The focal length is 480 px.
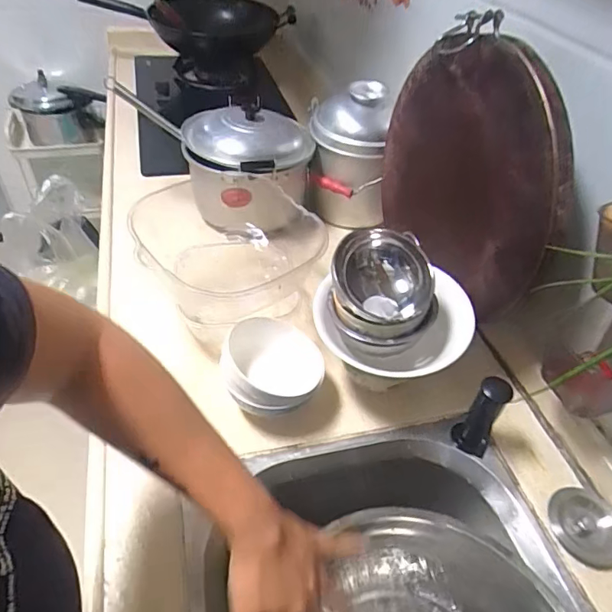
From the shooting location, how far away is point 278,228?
94.7cm

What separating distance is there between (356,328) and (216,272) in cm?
26.7

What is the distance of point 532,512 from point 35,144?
1861 mm

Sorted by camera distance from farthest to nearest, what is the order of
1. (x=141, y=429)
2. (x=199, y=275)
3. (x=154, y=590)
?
(x=199, y=275), (x=154, y=590), (x=141, y=429)

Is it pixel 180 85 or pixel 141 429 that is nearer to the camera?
pixel 141 429

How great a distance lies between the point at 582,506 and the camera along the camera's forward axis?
1.891 feet

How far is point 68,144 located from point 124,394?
1676 mm

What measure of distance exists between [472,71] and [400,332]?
1.137ft

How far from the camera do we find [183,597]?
1.579 ft

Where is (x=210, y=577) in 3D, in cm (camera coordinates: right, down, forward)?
(-9.8, 27.9, 49.6)

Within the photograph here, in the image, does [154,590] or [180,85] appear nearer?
[154,590]

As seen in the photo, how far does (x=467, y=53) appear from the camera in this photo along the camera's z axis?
1.980 feet

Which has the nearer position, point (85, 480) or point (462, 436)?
point (85, 480)

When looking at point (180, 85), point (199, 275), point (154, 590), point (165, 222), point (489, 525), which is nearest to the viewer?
point (154, 590)

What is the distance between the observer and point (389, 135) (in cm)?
85.8

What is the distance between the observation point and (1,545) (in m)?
0.211

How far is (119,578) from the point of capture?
1.569 feet

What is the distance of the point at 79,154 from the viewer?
5.829 feet

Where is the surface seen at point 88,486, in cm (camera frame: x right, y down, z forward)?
(-22.4, 18.6, 49.8)

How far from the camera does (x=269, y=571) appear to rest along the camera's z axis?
0.395 m

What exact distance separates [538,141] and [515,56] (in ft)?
0.332

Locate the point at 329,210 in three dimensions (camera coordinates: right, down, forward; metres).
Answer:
(0.047, -0.192, 0.973)

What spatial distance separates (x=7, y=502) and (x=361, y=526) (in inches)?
14.61
